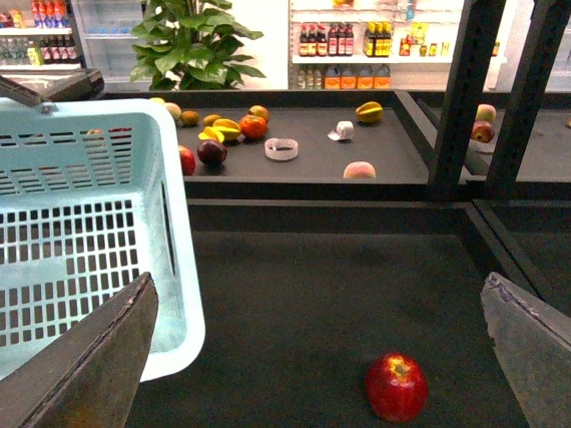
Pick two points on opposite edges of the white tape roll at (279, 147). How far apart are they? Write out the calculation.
True span ≈ 10.1 cm
Edge pixels: (264, 150), (299, 150)
Span in pixels = 299 − 264 = 35 px
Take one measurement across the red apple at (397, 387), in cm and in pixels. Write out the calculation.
True span ≈ 7.8 cm
Edge pixels: (368, 402), (424, 374)
Span in pixels = √((424 − 368)² + (402 − 374)²) = 63 px
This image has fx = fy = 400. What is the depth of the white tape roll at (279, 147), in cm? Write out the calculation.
Depth = focal length × true span ÷ span in pixels = 400 × 10.1 ÷ 35 = 115.4 cm
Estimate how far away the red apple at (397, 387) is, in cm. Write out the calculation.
Depth = focal length × true span ÷ span in pixels = 400 × 7.8 ÷ 63 = 49.5 cm
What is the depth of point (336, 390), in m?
0.543
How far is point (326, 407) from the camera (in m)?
0.522
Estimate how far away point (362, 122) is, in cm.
140.9
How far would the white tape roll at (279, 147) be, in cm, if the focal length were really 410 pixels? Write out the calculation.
Depth = focal length × true span ÷ span in pixels = 410 × 10.1 ÷ 35 = 118.3 cm
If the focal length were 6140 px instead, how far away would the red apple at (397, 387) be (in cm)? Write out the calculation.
Depth = focal length × true span ÷ span in pixels = 6140 × 7.8 ÷ 63 = 760.2 cm
